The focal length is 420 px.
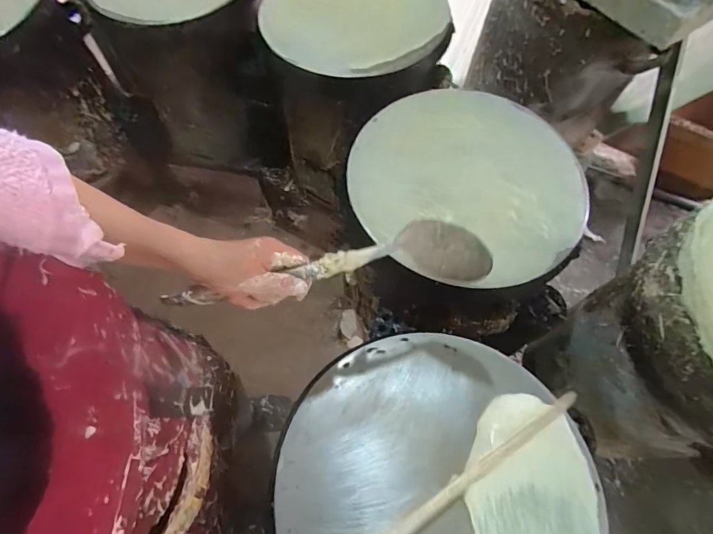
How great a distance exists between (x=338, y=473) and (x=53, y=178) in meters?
0.46

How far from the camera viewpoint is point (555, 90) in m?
0.96

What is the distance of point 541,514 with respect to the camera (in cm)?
51.2

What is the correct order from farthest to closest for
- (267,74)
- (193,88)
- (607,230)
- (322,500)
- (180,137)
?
(607,230) > (180,137) > (193,88) > (267,74) > (322,500)

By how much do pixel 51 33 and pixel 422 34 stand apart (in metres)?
0.94

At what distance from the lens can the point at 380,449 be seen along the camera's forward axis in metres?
0.53

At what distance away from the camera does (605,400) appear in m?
0.86

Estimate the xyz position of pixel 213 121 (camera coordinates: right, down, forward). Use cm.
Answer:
(-40.8, -41.5, 117.8)

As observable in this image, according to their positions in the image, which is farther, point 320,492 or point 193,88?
point 193,88

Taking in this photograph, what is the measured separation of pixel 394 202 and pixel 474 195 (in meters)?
0.13

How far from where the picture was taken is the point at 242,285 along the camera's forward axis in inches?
15.76

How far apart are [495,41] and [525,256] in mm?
589

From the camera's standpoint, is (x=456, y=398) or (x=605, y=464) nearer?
(x=456, y=398)

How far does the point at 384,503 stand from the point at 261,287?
0.31m

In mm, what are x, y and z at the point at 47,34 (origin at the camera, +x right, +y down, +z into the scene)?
(-790, -594, 1033)

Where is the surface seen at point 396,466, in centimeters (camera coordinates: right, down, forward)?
(4.8, 24.8, 52.7)

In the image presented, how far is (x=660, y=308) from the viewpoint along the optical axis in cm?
62.9

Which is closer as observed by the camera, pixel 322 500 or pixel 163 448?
pixel 163 448

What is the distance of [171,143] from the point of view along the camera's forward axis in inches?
49.10

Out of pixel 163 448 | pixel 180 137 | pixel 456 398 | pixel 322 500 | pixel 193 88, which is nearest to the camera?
pixel 163 448

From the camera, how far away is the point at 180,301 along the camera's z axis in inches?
16.92

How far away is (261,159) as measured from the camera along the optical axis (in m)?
1.28

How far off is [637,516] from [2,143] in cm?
159.1
